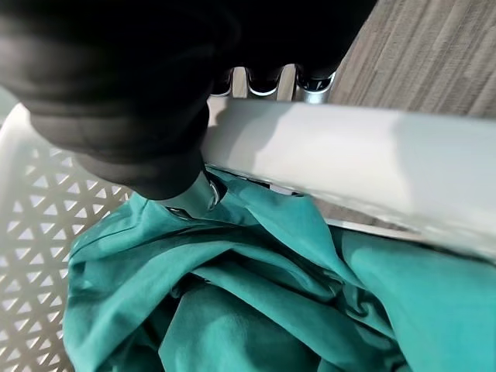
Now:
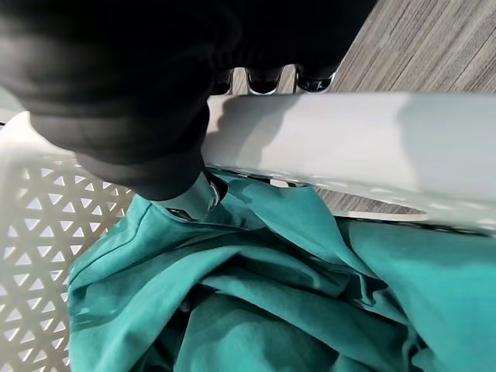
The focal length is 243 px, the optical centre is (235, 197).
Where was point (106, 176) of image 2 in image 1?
on the gripper
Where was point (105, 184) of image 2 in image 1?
hidden
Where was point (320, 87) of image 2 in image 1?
on the gripper
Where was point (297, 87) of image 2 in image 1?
on the gripper
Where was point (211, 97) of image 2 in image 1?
on the gripper
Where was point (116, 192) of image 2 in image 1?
hidden
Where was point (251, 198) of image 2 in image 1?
moved
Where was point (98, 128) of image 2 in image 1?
on the gripper
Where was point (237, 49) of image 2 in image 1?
on the gripper
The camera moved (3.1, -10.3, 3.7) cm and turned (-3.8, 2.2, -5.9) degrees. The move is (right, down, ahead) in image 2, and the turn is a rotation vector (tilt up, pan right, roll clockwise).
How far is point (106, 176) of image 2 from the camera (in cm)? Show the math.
In image 1: it moves with the camera, so can't triangulate
Estimated depth ≈ 6.5 cm
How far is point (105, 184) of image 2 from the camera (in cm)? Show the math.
In image 1: hidden, so can't triangulate
Estimated depth ≈ 15.8 cm
